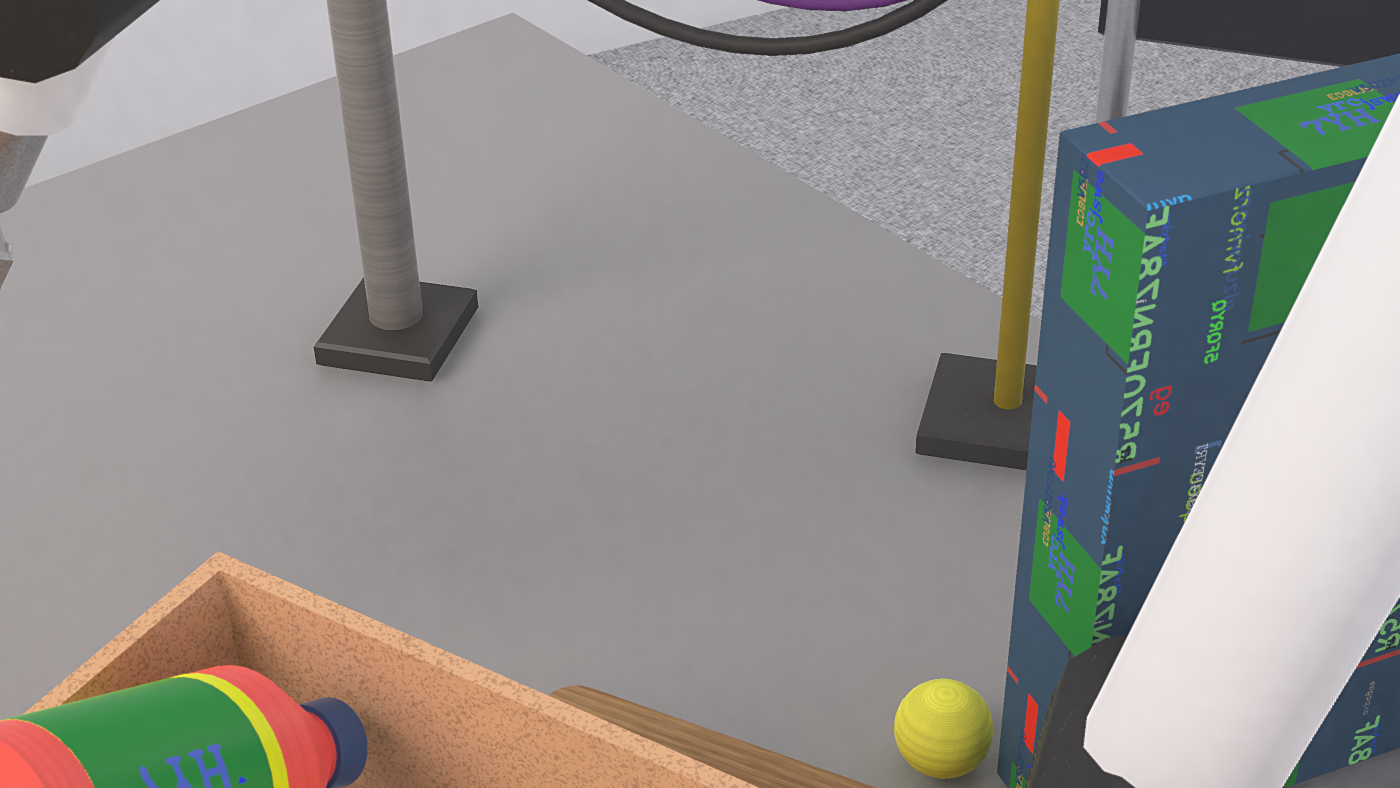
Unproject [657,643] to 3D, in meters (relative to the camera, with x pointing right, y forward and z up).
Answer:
(-0.019, 0.908, -0.109)

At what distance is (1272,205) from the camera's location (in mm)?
644

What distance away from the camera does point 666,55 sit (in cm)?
333.1

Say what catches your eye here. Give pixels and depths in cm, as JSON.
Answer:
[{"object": "ball", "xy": [943, 728], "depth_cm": 81.7}]

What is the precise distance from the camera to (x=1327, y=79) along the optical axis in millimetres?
687

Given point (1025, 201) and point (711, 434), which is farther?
point (711, 434)

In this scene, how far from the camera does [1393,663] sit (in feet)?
2.66

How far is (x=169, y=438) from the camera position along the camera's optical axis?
3.390ft

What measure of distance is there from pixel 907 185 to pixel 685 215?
72.19 inches

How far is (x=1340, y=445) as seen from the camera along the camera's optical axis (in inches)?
21.36

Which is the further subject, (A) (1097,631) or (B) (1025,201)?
(B) (1025,201)

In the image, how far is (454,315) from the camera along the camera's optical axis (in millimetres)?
1090

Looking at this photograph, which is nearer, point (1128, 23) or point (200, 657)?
point (200, 657)

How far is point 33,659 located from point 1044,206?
2.21m

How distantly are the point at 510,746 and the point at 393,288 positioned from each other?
45.4 cm

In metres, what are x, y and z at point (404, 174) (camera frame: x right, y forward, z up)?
(-0.148, 1.037, 0.110)

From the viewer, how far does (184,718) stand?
1.950 feet

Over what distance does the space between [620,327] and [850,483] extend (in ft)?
0.58
